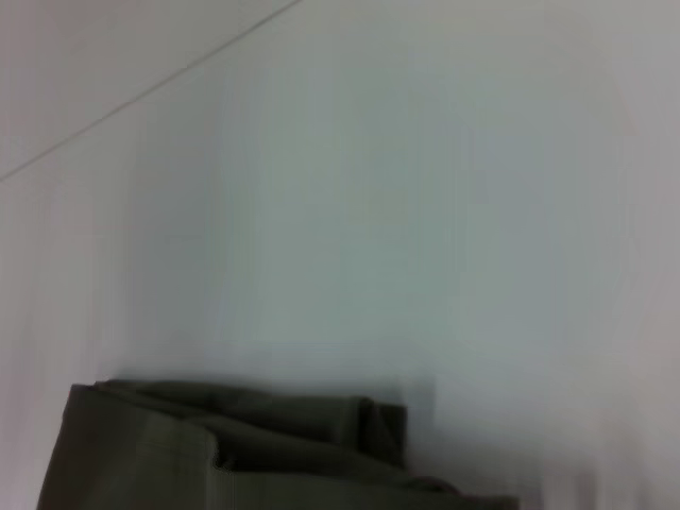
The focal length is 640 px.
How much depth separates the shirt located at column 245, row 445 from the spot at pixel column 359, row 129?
5.9 cm

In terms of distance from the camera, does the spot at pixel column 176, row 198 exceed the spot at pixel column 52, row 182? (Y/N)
N

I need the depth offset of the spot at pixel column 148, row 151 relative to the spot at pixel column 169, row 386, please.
9.5 cm

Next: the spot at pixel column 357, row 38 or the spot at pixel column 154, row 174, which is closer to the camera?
The spot at pixel column 357, row 38

